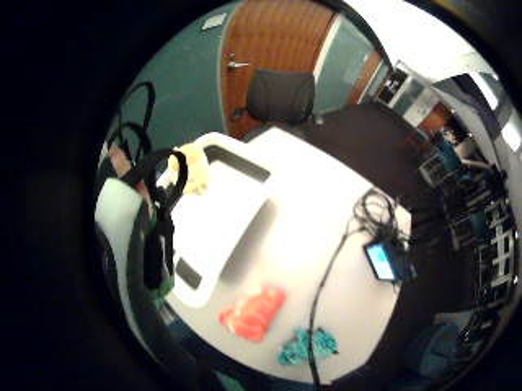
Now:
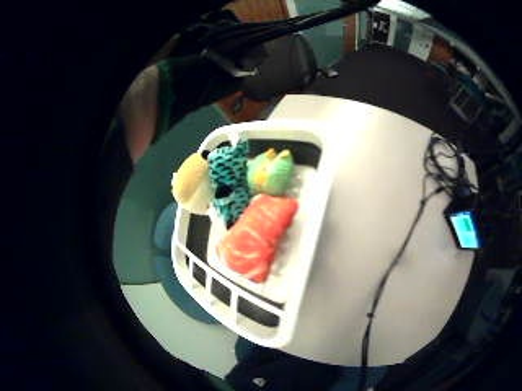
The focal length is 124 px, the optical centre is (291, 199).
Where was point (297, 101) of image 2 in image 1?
[278, 137]
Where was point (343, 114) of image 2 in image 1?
[304, 157]
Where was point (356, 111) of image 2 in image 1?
[315, 157]
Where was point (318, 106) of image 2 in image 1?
[290, 146]
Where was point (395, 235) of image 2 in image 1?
[315, 251]
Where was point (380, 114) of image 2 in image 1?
[334, 165]
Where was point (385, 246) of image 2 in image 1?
[306, 257]
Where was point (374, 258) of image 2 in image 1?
[295, 264]
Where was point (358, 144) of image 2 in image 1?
[305, 181]
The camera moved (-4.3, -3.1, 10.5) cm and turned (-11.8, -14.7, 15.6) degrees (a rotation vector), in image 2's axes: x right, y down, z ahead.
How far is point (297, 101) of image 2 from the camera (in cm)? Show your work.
In image 1: (278, 137)
Lens distortion: too large to triangulate
Depth by eye ~ 32.0 cm
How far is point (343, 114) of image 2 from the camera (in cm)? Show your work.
In image 1: (304, 157)
Lens distortion: too large to triangulate
Depth by eye ~ 27.6 cm
